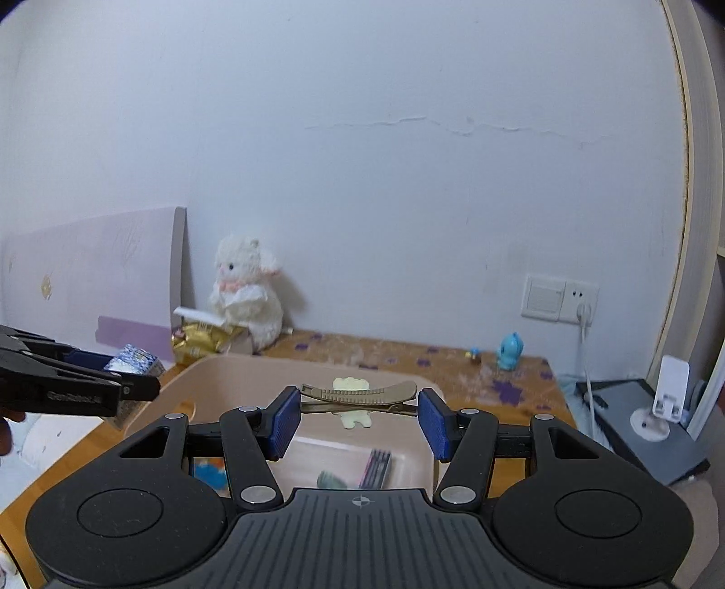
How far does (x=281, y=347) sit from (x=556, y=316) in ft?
1.893

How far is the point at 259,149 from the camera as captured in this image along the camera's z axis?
0.631 metres

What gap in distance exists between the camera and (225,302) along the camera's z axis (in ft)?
2.040

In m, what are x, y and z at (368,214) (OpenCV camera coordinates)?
(0.011, -0.200, 0.641)

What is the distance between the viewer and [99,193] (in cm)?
75.7

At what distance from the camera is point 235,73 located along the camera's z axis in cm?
57.3

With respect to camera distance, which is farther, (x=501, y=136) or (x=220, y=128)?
(x=220, y=128)

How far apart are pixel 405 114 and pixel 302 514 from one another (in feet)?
2.161

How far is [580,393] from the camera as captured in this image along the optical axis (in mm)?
594

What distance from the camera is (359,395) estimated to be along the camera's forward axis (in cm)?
14.0

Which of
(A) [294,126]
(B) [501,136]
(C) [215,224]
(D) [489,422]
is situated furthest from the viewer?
(C) [215,224]

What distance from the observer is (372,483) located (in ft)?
1.101

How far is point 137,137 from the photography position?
26.43 inches

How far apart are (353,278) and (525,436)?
0.625 meters

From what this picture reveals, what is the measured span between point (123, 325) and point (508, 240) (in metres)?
0.971

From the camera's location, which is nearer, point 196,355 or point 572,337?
point 196,355

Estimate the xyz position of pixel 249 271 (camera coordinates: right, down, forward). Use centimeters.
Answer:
(-22.0, -8.9, 62.9)
